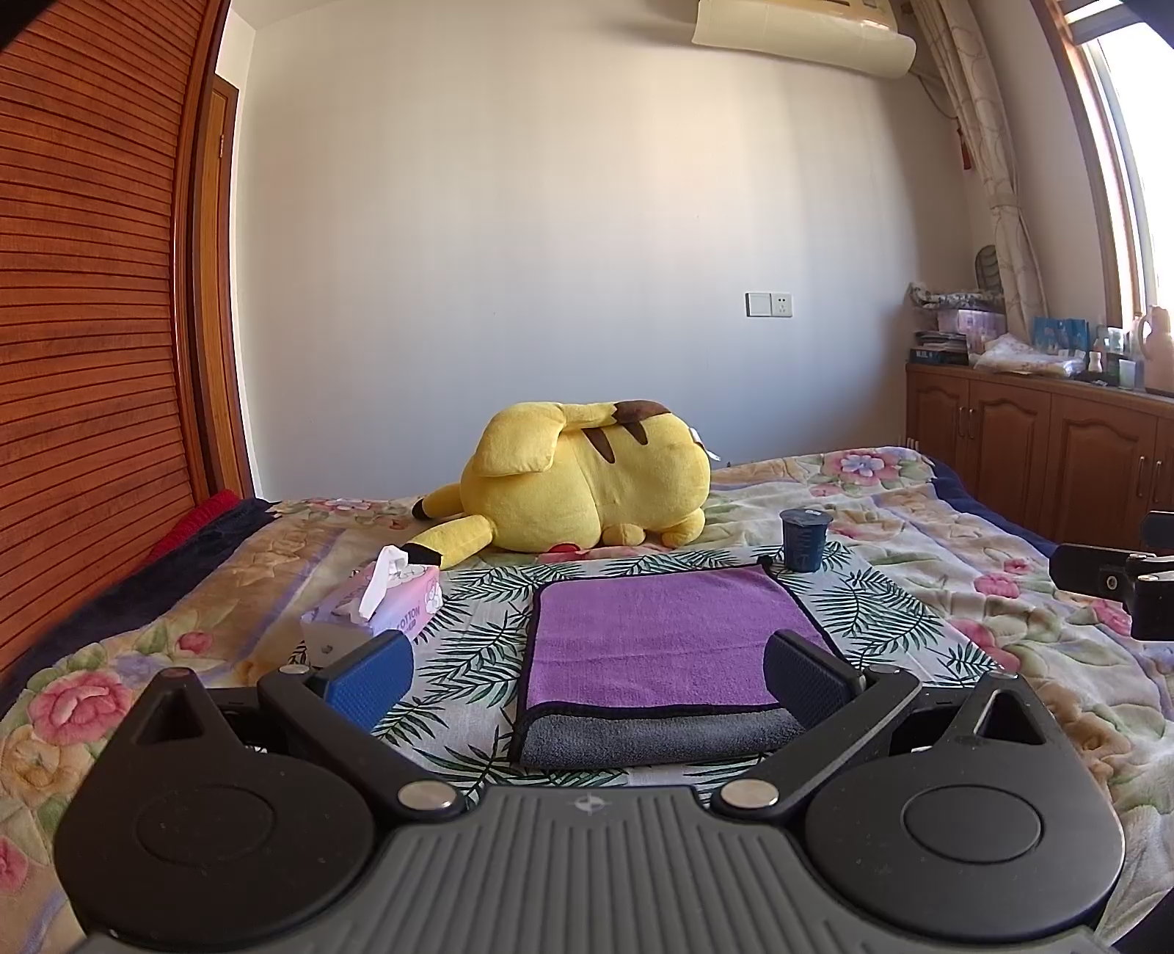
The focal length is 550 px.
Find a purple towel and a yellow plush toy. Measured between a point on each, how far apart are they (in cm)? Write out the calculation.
Purple towel: at (642, 671), depth: about 46.0 cm
Yellow plush toy: at (552, 475), depth: about 78.8 cm
Gap in the image plane: about 21.5 cm
Depth gap = 78.8 - 46.0 = 32.8 cm
Straight-line distance = sqrt(gap in the image plane^2 + depth gap^2) = sqrt(21.5^2 + 32.8^2) = 39.2 cm
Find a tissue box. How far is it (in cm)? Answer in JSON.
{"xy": [409, 601], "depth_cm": 51.9}
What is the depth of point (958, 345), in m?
1.51
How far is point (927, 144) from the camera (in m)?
1.55
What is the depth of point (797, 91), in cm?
150.4
